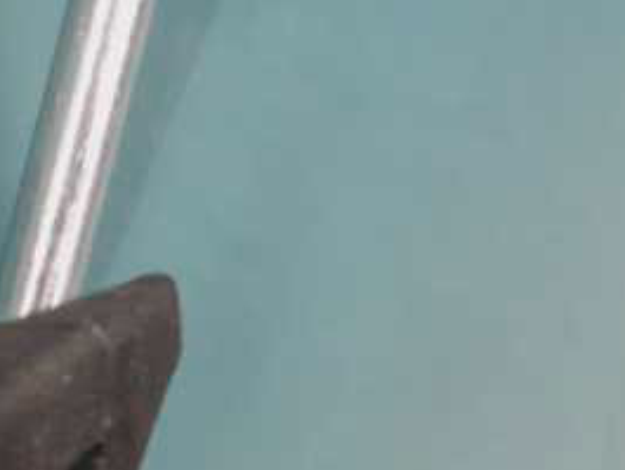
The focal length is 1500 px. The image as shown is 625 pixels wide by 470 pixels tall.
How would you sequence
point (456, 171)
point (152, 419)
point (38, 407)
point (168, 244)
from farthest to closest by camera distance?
1. point (456, 171)
2. point (168, 244)
3. point (152, 419)
4. point (38, 407)

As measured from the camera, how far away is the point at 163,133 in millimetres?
234

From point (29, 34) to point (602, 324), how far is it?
103 mm

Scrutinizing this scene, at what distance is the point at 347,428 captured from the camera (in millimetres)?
227

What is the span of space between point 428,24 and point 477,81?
13 millimetres

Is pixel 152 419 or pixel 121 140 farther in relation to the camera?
pixel 121 140

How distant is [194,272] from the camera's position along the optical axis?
22.8 centimetres

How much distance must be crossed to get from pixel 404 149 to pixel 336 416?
0.155ft

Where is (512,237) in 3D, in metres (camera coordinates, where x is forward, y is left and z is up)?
(0.248, -0.033, 0.000)

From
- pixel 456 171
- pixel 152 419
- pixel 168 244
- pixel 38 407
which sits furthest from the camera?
pixel 456 171

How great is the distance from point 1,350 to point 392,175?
123 millimetres

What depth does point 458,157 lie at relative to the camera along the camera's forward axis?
250mm

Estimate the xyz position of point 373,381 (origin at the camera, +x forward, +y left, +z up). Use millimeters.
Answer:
(231, -9, -23)

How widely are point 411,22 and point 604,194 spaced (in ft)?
0.146

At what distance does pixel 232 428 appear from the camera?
0.222 metres

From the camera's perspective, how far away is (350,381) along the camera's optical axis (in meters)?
0.230

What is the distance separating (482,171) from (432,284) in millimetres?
23

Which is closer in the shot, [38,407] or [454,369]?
[38,407]

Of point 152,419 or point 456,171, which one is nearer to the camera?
point 152,419

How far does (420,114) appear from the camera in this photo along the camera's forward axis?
9.84 inches

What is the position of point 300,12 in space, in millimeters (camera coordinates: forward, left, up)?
(250, 2, 37)

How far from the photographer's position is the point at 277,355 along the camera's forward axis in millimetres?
228

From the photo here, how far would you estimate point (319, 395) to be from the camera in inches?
8.96
